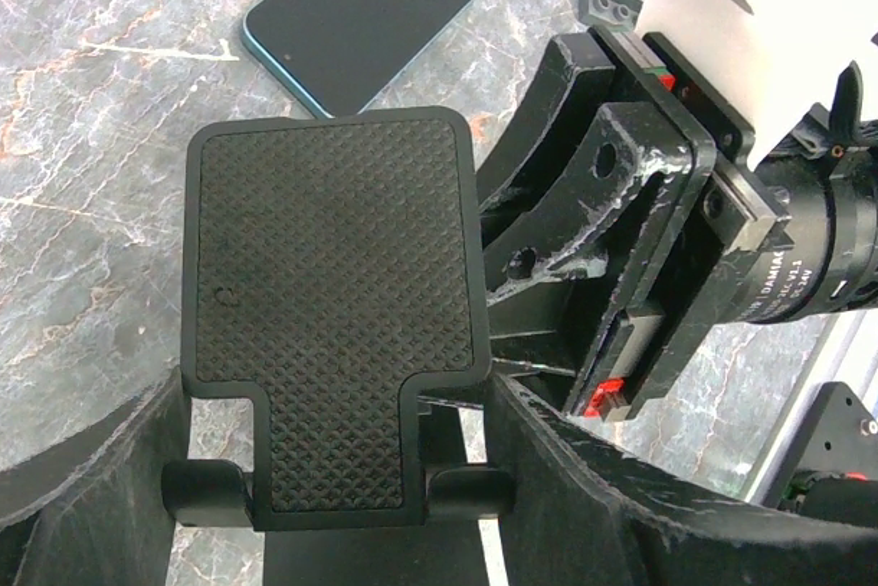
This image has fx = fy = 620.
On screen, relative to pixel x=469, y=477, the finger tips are higher.
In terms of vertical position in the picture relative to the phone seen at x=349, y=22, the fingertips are further down.
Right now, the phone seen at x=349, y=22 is 23 centimetres from the gripper tips.
